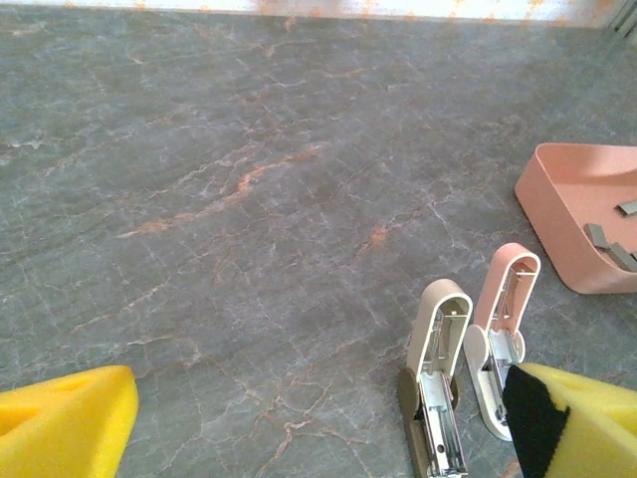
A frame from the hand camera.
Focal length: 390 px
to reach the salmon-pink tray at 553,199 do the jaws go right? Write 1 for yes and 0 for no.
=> 1
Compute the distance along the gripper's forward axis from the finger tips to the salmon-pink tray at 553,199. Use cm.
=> 22.1 centimetres.
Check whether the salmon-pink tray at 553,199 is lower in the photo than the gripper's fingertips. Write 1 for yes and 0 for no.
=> 0.
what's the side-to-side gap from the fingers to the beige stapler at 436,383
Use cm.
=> Right: 6.7 centimetres.
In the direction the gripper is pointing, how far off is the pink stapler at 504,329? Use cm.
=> 13.1 centimetres.
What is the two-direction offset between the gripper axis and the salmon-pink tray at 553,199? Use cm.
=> Right: 18.3 centimetres / down: 3.2 centimetres.
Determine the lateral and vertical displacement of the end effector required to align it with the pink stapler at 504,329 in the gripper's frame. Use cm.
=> Right: 11.8 centimetres / down: 8.7 centimetres.
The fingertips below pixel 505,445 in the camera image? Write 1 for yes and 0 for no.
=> 0.
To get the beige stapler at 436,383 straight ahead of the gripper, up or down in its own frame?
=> Down.
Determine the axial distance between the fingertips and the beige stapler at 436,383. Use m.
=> 0.095 metres.
